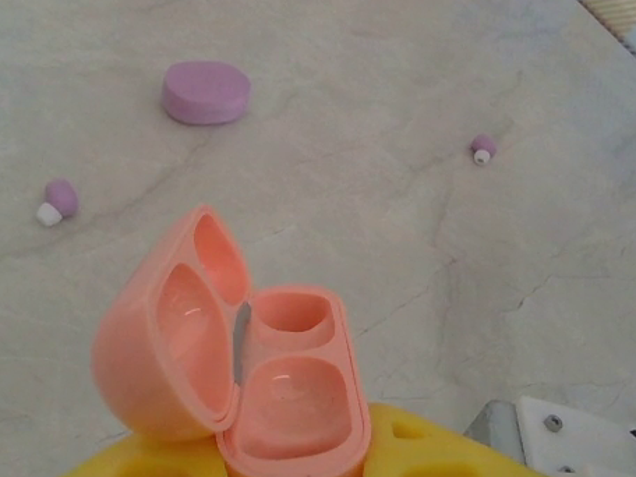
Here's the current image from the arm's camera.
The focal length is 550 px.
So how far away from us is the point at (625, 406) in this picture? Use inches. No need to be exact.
It's roughly 14 inches from the lens.
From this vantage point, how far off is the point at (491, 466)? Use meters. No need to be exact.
Depth: 0.07 meters.
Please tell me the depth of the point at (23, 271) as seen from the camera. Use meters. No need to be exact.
Depth: 0.27 meters.
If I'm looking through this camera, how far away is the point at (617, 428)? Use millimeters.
About 205 millimeters.
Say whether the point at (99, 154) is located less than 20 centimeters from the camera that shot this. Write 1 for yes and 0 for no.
0
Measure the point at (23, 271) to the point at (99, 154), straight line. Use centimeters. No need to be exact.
Looks like 9 centimeters.
